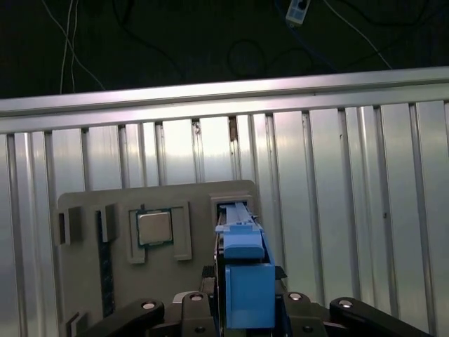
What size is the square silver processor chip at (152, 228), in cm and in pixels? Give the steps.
Real size ≈ 3.3 cm
Edge pixels: (138, 229), (171, 227)
Apparent size = √((171 − 138)² + (229 − 227)²) = 33 px
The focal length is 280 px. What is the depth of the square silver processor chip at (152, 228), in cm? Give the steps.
Distance from the camera = focal length × real size / apparent size = 280 × 3.3 / 33 = 28.0 cm
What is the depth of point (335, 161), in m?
0.304
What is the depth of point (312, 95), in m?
0.308
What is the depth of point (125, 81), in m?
1.138
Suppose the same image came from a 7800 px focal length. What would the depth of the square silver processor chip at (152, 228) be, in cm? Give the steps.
Distance from the camera = focal length × real size / apparent size = 7800 × 3.3 / 33 = 780.0 cm
